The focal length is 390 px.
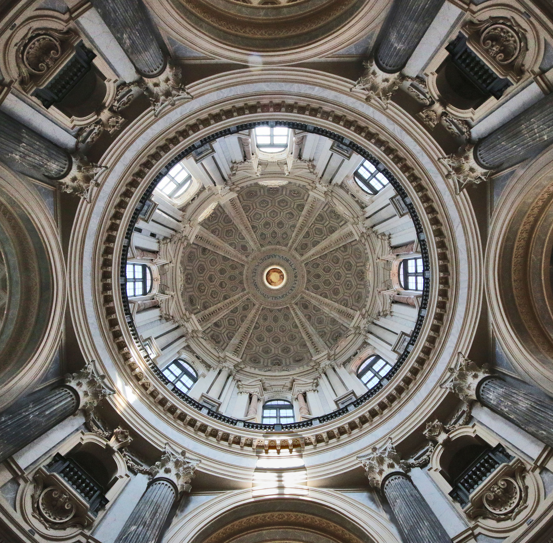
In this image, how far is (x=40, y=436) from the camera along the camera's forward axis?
13.0m

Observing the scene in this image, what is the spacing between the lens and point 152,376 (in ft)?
60.0

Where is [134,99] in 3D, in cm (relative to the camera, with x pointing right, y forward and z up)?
(-551, 1516, 668)

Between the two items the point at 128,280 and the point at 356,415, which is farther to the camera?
the point at 128,280

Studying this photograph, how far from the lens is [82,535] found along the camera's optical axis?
1248 cm

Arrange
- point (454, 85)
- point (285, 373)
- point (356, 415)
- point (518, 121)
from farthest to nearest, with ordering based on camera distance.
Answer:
point (285, 373), point (356, 415), point (454, 85), point (518, 121)

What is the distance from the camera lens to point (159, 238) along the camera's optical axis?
84.7ft

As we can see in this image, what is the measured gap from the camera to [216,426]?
1833cm

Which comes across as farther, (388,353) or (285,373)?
(285,373)

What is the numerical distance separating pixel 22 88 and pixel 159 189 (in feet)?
39.9

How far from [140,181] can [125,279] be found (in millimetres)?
4496

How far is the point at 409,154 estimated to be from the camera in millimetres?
16016

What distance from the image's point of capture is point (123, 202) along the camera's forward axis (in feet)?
55.1

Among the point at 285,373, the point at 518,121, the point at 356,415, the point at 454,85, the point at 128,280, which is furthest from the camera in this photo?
the point at 285,373

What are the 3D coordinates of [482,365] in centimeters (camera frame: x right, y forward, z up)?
(796, 1506, -364)

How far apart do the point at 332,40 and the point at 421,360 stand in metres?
13.5

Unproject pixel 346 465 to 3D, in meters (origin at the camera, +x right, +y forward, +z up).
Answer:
(2.94, 16.36, -8.14)

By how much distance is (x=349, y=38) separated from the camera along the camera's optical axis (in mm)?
14148

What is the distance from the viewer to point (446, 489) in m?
13.9

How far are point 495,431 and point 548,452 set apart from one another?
1.83 meters

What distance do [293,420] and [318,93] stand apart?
18.0 metres

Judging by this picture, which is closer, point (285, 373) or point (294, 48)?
point (294, 48)

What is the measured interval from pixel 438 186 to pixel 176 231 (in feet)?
58.4
